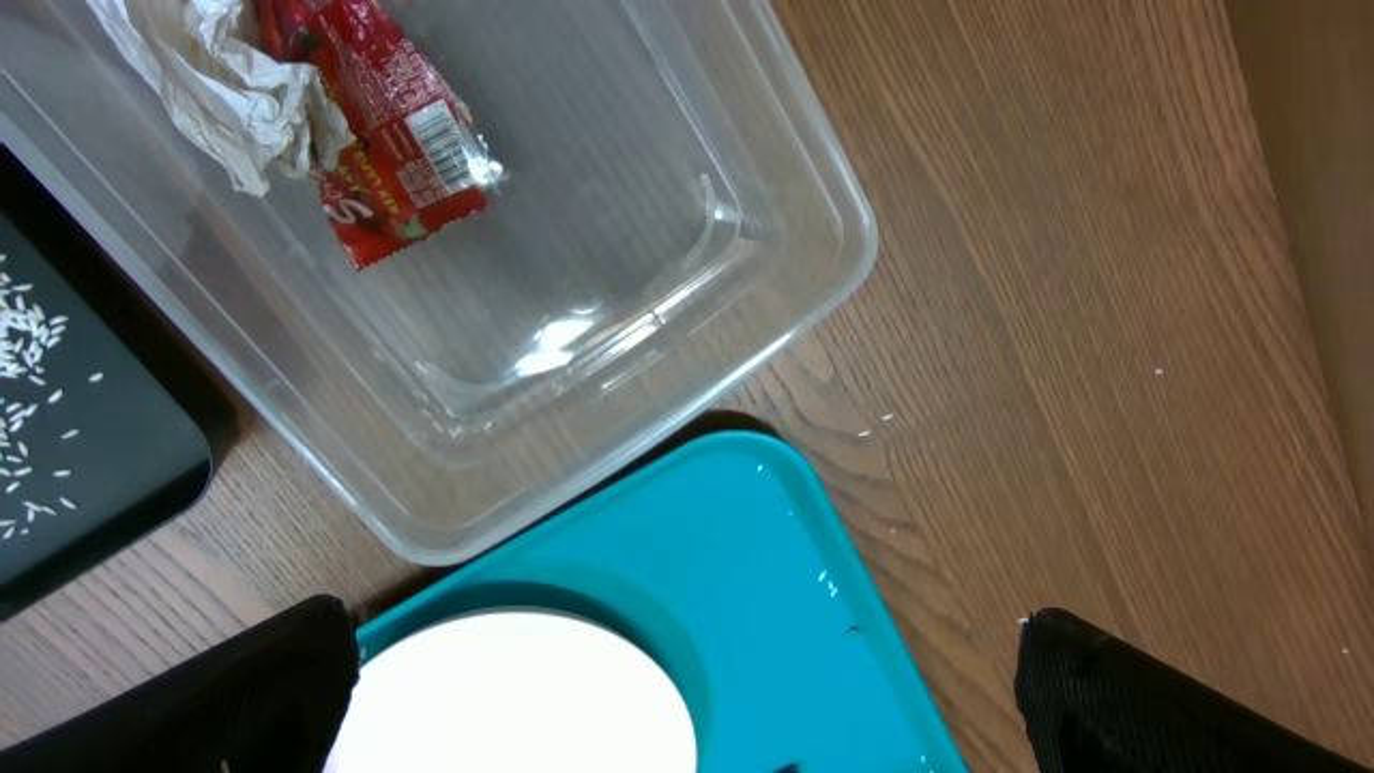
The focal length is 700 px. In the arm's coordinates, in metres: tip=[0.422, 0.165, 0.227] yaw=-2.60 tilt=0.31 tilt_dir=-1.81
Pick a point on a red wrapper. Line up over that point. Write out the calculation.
Red wrapper: pixel (408, 179)
Going straight down, the gripper lands at: (575, 342)
Gap right in the image: about -0.062 m
Gap up in the image: about 0.069 m
Image right, in the arm's axes = (cos(yaw), sin(yaw)) = (cos(-2.60), sin(-2.60)) = (-0.857, -0.516)
Image up, in the arm's axes = (-sin(yaw), cos(yaw)) = (0.516, -0.857)
Move = gap right * image right + gap up * image up = -0.062 * (-0.857, -0.516) + 0.069 * (0.516, -0.857) = (0.089, -0.027) m
New position = tip + move = (0.422, 0.165) + (0.089, -0.027) = (0.511, 0.138) m
Length of the move = sqrt(0.089^2 + (-0.027)^2) = 0.093 m
Lined up before the move (within 0.02 m)? 0.093 >= 0.02, so no
